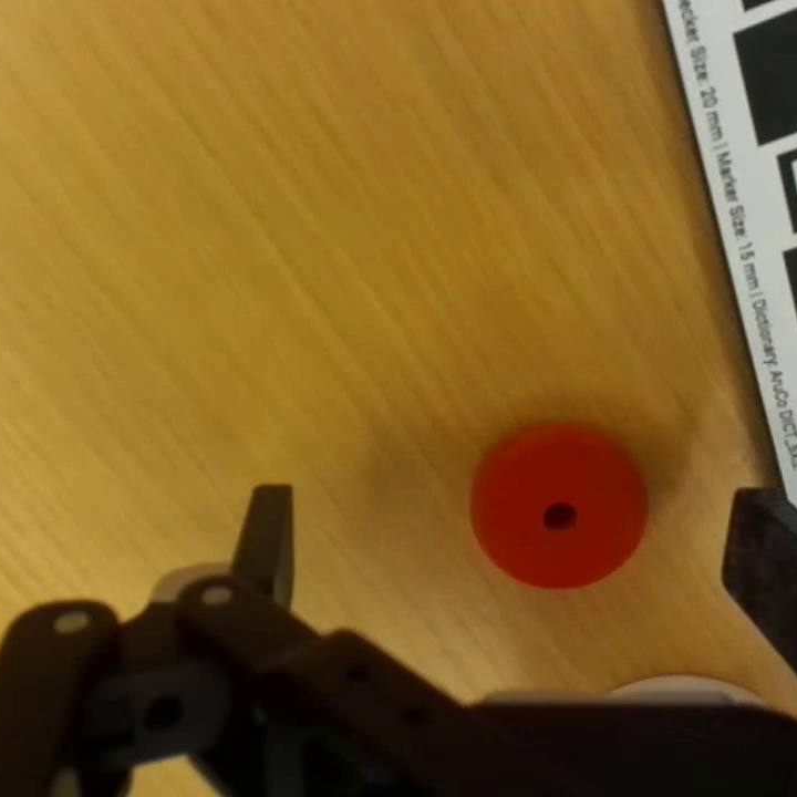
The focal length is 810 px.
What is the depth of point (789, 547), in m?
0.14
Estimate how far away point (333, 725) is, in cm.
8.4
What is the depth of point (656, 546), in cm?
18.2
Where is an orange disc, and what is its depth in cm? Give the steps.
Location: (559, 477)
Edges: (471, 505), (648, 505)
Size in the image = 648 − 471 = 177 px
True size ≈ 3.7 cm
Distance = focal length × true size / size in the image = 810 × 3.7 / 177 = 16.9 cm
